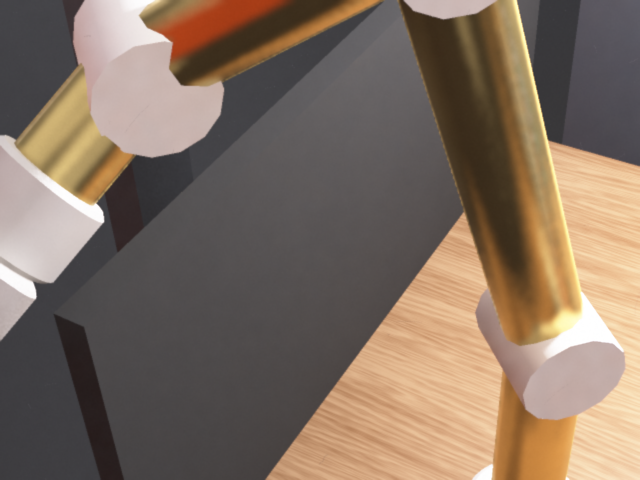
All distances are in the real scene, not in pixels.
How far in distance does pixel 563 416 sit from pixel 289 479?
0.25 m

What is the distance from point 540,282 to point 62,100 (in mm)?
256

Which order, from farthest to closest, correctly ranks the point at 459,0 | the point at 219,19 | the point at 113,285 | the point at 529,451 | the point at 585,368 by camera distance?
the point at 529,451 > the point at 585,368 > the point at 113,285 > the point at 219,19 > the point at 459,0

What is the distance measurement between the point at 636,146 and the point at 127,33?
947mm

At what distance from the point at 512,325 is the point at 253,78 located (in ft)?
7.64

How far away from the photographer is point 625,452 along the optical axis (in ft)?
2.65

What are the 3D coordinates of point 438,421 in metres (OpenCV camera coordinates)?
(0.092, 0.141, 0.837)

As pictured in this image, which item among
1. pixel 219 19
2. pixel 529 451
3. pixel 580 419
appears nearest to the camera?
pixel 219 19

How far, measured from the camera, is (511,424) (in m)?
0.66

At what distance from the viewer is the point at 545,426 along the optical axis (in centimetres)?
64.4

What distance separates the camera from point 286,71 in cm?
287.4

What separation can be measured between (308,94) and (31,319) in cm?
164.4

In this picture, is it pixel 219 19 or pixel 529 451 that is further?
pixel 529 451

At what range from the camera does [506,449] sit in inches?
26.58

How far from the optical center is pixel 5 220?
49.6cm

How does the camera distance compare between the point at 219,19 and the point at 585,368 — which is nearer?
the point at 219,19

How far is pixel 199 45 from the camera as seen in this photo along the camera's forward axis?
48.2 cm

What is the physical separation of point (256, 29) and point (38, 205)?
13.0cm

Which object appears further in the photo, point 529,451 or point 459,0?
point 529,451

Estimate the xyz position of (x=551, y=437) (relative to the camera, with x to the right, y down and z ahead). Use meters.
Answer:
(0.140, 0.119, 0.651)

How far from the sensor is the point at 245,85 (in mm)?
2831

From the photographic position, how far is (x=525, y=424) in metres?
0.65

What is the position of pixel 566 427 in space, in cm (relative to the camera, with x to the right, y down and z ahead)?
(14.8, 11.3, 65.0)
